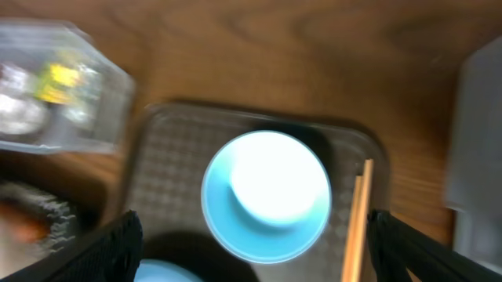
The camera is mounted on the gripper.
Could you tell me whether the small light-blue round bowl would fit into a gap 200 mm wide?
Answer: Yes
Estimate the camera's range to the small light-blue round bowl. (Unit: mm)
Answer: 278
